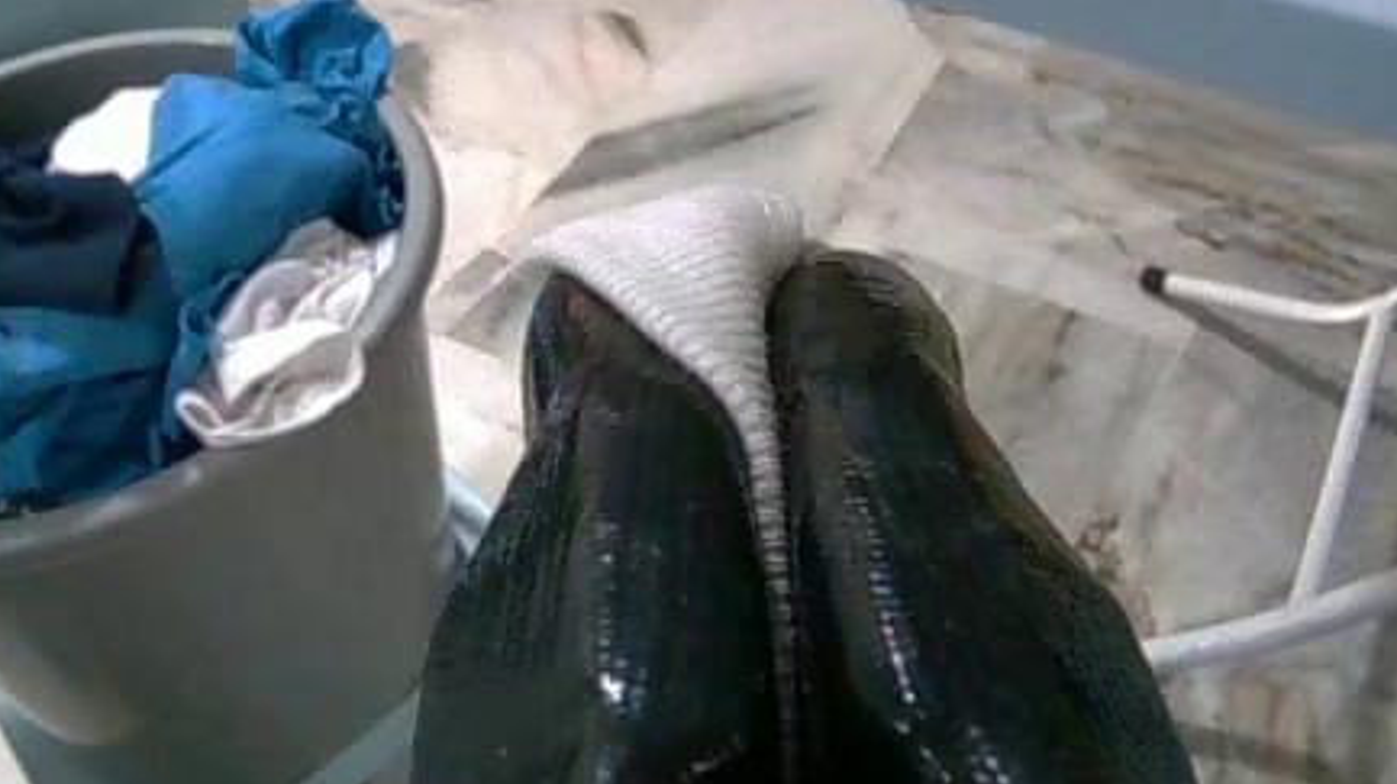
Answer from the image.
Question: Between saying the white garment located at column 108, row 140 is on the photo's right and saying it is on the photo's left, which is the mistake, the second or the first?
Answer: The first

Question: If this photo were flipped top-to-bottom, on which side would the white cloth located at column 288, row 350 appear, right or left?
Answer: Left

